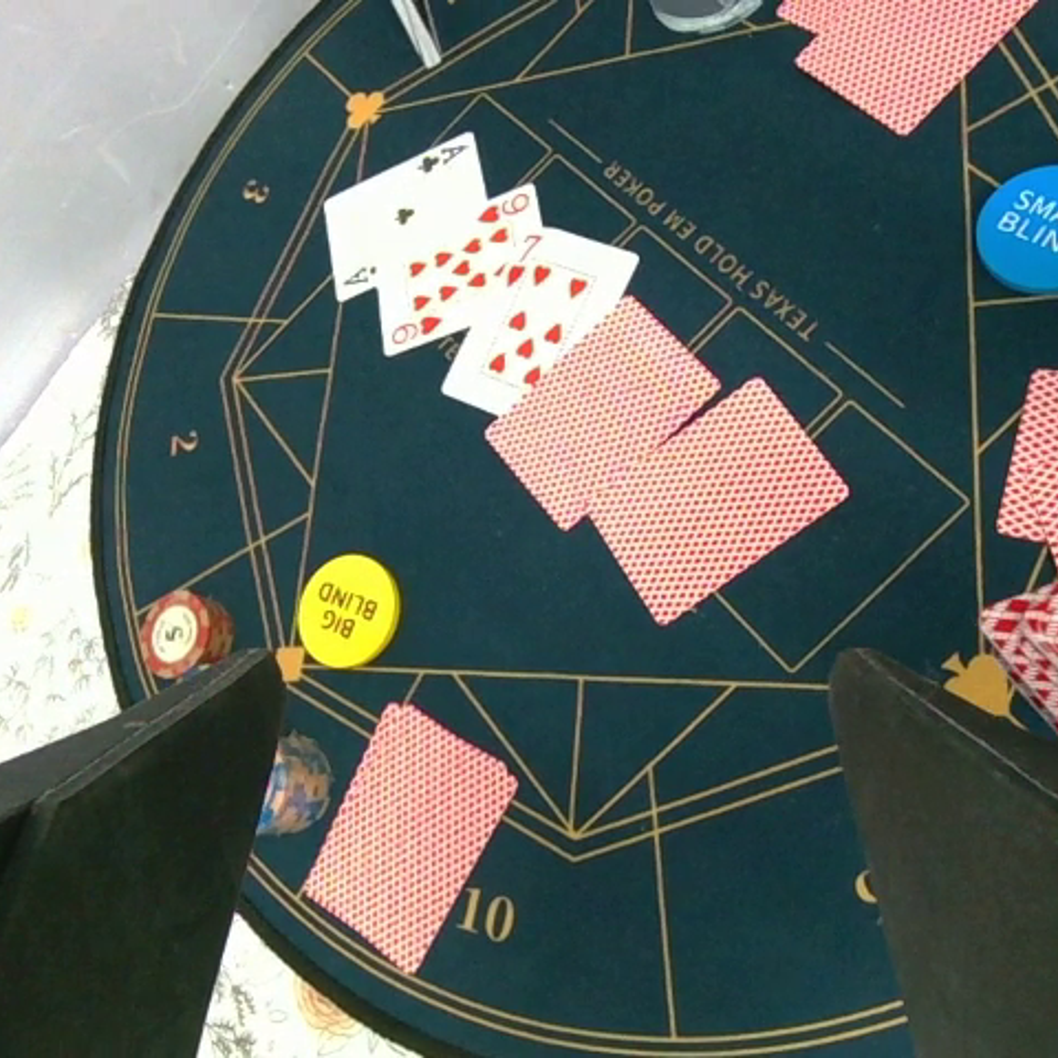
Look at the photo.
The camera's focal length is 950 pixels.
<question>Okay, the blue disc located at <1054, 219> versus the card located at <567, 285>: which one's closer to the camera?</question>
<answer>blue disc</answer>
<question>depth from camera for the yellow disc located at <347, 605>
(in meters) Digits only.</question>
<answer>0.420</answer>
